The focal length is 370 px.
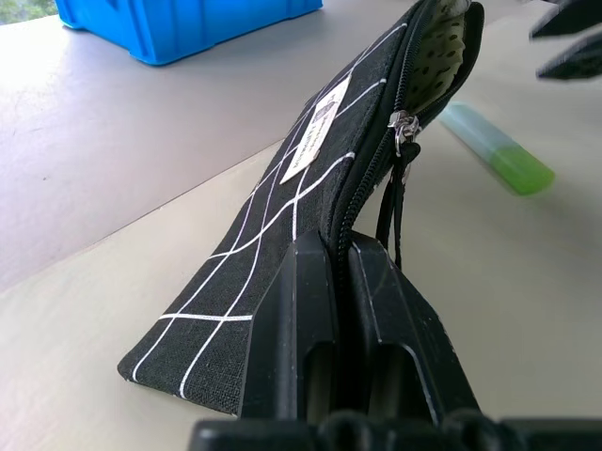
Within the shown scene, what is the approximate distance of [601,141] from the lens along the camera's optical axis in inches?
11.13

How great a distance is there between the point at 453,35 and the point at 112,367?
182mm

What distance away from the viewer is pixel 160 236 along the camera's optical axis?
7.65 inches

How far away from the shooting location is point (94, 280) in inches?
6.79

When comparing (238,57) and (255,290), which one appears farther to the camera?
(238,57)

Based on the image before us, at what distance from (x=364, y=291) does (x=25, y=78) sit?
0.37 m

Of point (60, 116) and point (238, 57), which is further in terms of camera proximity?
point (238, 57)

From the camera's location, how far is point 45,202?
0.678ft

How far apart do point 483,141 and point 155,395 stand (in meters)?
0.26

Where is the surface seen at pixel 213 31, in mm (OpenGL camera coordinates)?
(-85, 191, -360)

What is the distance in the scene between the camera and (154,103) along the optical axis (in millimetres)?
289

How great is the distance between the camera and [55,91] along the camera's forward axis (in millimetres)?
296

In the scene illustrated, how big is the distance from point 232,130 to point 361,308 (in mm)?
225

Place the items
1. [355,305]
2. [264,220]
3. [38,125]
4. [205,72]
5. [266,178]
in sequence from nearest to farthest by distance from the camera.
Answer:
[355,305], [264,220], [266,178], [38,125], [205,72]

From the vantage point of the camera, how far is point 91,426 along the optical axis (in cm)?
13.1

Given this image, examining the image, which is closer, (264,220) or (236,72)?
(264,220)

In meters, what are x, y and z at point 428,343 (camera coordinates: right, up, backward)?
(0.021, -0.019, -0.061)

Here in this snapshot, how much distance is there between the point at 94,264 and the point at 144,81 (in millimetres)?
201

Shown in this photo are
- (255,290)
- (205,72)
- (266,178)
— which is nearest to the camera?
(255,290)

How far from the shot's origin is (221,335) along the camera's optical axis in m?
0.13

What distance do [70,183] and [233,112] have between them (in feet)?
0.41

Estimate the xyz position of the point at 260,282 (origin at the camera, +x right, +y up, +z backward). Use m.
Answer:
(-0.014, -0.019, -0.127)

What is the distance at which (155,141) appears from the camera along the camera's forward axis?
25.3 cm
